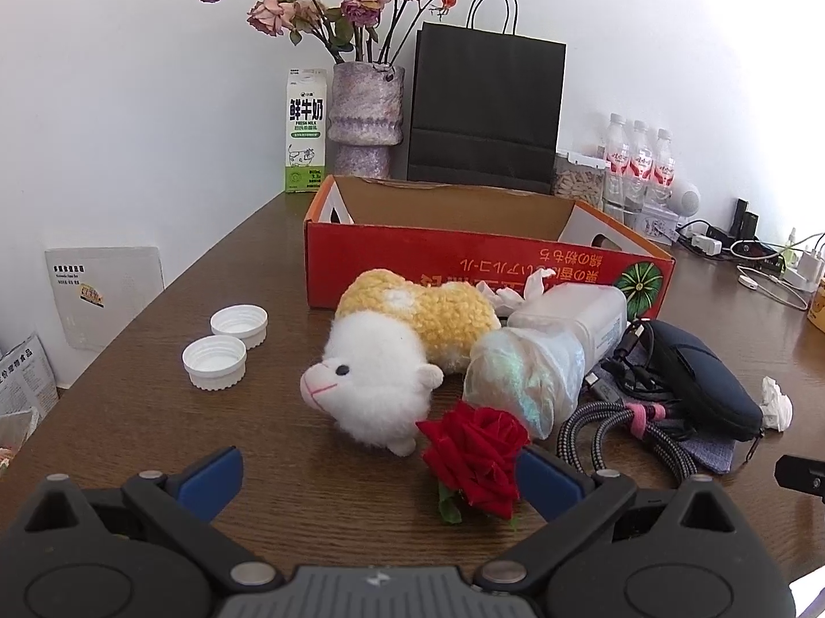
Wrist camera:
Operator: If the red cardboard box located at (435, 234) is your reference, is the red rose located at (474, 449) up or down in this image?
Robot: down
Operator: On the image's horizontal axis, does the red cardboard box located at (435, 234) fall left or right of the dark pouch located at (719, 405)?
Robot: left
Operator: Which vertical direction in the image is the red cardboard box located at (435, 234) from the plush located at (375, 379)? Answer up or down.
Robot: up
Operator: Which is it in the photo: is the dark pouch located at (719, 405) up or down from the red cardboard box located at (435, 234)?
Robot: down
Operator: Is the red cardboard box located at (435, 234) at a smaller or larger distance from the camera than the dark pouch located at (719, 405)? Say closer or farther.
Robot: farther
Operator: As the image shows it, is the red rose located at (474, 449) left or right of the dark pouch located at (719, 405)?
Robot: left
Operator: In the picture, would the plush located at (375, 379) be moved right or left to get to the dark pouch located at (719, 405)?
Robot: right
